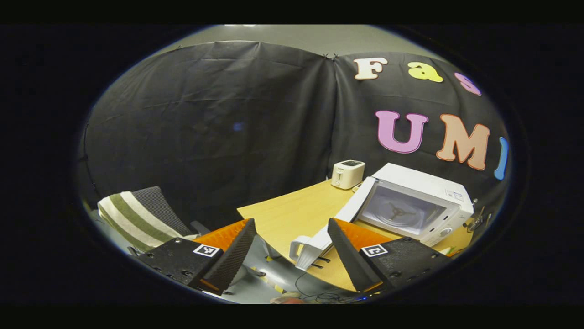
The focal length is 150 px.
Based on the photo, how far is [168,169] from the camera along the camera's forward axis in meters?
0.529

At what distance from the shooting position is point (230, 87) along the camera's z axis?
574 mm

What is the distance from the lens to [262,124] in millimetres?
721

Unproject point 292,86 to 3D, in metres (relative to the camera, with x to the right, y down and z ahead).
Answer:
(0.004, -0.530, 0.732)

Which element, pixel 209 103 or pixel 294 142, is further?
pixel 294 142

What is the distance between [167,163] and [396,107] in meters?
1.239

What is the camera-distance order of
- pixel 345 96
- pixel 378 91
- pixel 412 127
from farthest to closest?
pixel 345 96
pixel 378 91
pixel 412 127

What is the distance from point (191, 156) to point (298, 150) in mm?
603

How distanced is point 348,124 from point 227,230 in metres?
0.958

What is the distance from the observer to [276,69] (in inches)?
25.49

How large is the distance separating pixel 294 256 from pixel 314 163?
0.747 metres

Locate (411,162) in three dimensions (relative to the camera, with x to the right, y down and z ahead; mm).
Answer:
(632, -26, 579)

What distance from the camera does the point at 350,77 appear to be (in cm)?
76.5

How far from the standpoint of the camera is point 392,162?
68.2 cm

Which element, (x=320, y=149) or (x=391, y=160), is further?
(x=320, y=149)

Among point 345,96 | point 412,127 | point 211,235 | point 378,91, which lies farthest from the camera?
point 345,96

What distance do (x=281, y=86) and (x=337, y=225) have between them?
0.817 m

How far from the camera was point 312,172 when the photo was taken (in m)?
1.000

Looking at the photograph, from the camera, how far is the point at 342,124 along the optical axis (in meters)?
0.896

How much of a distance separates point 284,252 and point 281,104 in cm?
76.9

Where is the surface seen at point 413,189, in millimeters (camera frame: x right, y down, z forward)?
(326, 69, 286)

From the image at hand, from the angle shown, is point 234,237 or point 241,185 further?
point 241,185

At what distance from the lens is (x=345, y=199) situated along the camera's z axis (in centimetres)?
64.4
